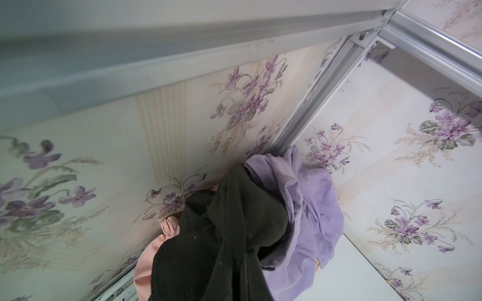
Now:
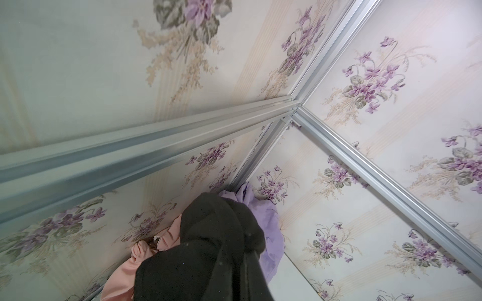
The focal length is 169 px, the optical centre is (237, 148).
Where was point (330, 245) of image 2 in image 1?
[415, 228]
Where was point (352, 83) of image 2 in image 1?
out of view
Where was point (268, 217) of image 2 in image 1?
[323, 190]
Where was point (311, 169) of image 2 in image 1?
[394, 124]
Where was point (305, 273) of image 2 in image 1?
[369, 255]
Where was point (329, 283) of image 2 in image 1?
[406, 272]
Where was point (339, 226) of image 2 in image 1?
[435, 205]
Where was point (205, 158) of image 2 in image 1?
[240, 109]
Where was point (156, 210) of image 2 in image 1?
[180, 183]
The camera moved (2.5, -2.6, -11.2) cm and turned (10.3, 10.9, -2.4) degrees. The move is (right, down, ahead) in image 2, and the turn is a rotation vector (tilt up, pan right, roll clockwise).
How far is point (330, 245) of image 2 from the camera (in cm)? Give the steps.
Match in image 1: (415, 228)
Lens distortion: small, but non-square pixels can throw off triangulation
Estimated depth ≈ 51.6 cm
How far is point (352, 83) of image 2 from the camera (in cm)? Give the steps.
Match in image 1: out of view, so can't triangulate
Estimated depth ≈ 40.2 cm
